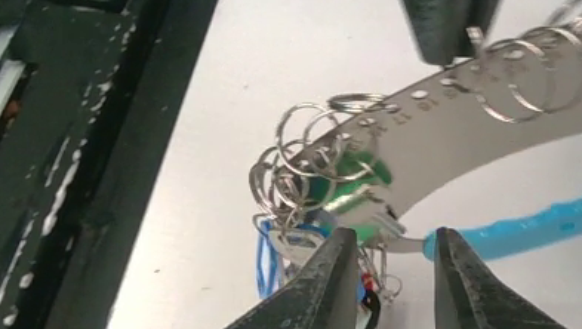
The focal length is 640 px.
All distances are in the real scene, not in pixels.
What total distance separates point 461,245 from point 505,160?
238mm

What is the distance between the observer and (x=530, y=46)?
0.509 ft

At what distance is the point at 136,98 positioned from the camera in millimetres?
384

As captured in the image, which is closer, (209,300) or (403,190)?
(403,190)

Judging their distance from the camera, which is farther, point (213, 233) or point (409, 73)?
point (409, 73)

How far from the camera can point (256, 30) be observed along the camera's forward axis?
396 mm

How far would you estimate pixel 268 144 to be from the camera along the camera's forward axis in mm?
355

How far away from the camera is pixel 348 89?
372mm

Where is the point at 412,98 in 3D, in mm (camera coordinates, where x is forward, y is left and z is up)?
(169, -33, 18)

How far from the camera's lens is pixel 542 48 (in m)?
0.155

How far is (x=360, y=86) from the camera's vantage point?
0.373 meters

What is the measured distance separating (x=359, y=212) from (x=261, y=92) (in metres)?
0.190

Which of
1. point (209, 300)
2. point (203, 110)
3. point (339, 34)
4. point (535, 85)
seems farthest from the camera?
point (339, 34)

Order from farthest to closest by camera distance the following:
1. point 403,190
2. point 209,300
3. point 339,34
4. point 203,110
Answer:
point 339,34
point 203,110
point 209,300
point 403,190

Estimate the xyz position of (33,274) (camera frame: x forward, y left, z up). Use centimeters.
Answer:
(32.3, 11.9, -5.2)

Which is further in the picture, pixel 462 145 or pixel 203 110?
pixel 203 110

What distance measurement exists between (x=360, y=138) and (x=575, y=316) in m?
0.191

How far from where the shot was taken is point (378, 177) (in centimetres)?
18.7

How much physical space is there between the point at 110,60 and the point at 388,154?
0.804ft

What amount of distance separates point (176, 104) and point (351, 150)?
21.3 centimetres

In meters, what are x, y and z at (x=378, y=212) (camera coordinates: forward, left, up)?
(0.195, -0.027, -0.015)

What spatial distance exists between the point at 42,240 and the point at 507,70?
25.2cm

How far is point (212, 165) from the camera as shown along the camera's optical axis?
35.0 centimetres
